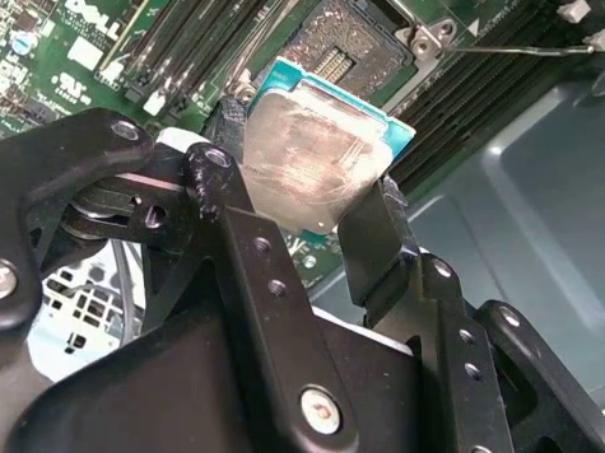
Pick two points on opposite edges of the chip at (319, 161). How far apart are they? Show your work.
Actual size ~ 4.1 cm
Endpoints: (247, 120), (368, 189)
Size in pixels = sqrt((368 - 247)**2 + (189 - 120)**2) = 139 px
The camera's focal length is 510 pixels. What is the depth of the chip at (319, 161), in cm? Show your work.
Distance = focal length * actual size / size in pixels = 510 * 4.1 / 139 = 15.0 cm
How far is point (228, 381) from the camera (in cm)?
6.8
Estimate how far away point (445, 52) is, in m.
0.235
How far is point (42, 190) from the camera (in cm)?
7.9
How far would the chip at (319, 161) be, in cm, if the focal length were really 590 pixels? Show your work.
Distance = focal length * actual size / size in pixels = 590 * 4.1 / 139 = 17.4 cm
